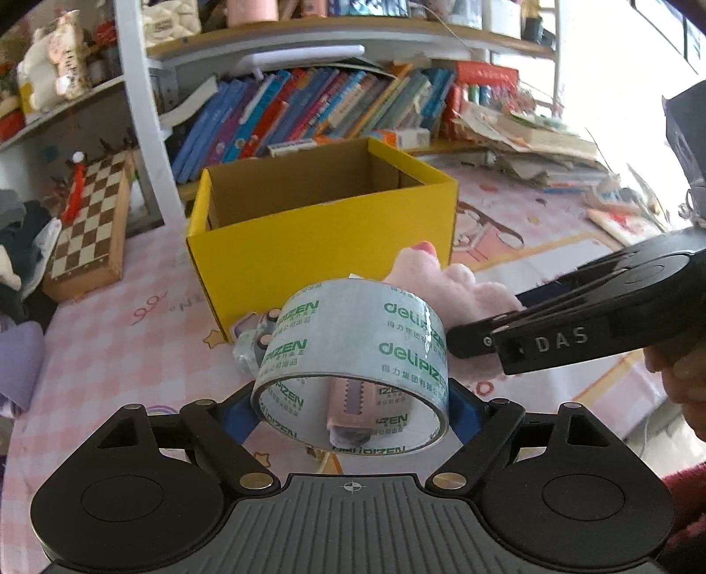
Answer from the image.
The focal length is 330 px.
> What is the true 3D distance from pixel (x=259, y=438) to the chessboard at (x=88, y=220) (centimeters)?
46.1 cm
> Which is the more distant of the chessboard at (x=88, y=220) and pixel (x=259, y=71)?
Pixel (x=259, y=71)
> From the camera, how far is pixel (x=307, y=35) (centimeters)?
50.2 cm
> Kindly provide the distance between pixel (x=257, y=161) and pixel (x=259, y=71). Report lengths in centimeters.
22.5 cm
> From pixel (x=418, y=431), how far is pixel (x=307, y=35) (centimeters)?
71.7 cm
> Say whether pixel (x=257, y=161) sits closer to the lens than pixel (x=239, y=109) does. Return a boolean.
True
